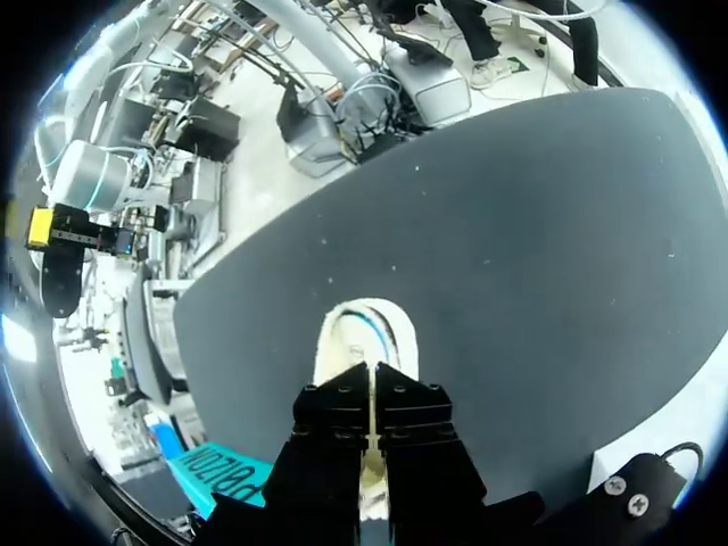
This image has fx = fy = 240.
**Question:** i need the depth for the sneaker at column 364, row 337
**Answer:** Maybe 17.2 centimeters.

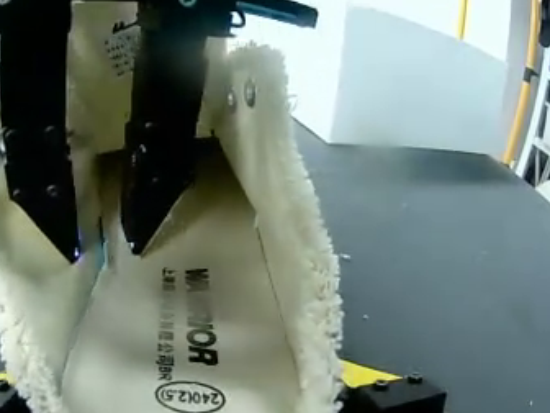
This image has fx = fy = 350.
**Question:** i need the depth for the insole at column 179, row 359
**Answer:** Maybe 9.1 centimeters.

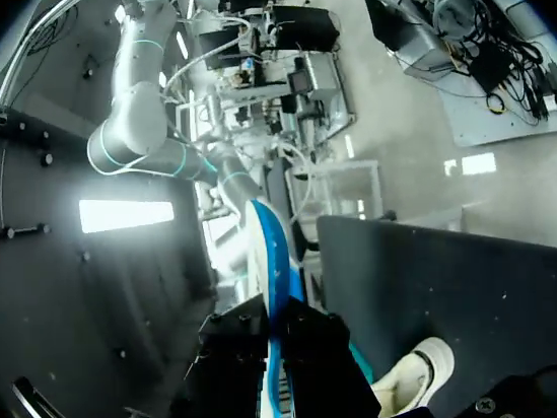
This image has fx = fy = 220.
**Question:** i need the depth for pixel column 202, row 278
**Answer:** Maybe 543.8 centimeters.

